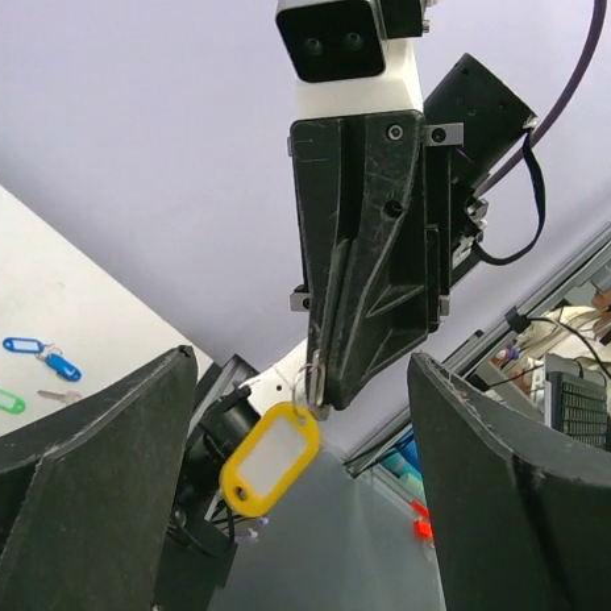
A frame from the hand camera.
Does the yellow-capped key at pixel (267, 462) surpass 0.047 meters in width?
nope
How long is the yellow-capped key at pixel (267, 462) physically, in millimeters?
approximately 41 millimeters
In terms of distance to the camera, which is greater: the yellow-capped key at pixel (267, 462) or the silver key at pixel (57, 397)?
the silver key
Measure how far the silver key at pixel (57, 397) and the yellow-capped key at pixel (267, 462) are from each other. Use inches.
approximately 21 inches
